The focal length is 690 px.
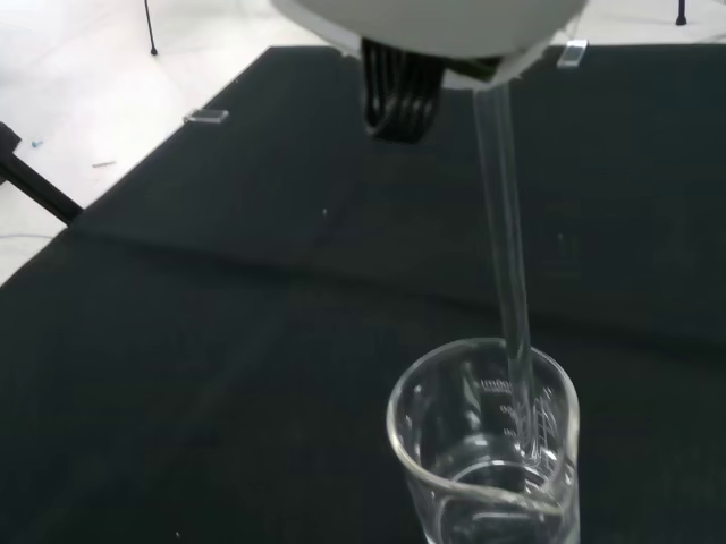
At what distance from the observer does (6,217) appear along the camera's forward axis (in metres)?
2.071

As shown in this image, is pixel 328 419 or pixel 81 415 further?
pixel 81 415

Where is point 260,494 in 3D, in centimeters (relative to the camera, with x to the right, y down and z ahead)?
(-5.4, 11.3, 35.5)

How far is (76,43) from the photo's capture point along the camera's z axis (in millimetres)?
3110

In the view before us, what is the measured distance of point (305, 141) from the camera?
0.616m

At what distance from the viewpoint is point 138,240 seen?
1.810 ft

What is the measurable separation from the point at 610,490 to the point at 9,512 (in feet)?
1.027

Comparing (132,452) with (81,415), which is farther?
(81,415)

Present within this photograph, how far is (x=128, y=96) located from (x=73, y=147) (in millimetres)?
333

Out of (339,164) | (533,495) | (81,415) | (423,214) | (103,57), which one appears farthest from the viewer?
(103,57)

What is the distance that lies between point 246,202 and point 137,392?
0.630 ft

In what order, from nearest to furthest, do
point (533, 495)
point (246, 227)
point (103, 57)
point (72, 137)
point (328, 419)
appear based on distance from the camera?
1. point (533, 495)
2. point (328, 419)
3. point (246, 227)
4. point (72, 137)
5. point (103, 57)

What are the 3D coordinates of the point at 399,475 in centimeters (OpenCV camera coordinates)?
(1.7, 10.1, 34.6)

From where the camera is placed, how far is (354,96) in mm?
659

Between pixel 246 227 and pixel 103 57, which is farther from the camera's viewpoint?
pixel 103 57

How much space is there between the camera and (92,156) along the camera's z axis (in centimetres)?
226.8

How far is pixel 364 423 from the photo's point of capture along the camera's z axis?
37.4 cm

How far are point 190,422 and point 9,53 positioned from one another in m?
3.363

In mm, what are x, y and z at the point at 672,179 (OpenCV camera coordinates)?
(205, -63, 470)

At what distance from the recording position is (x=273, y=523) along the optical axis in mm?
341

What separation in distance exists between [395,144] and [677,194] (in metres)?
0.224

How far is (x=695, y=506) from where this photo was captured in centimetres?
30.4

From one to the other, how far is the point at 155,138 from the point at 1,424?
1.965m
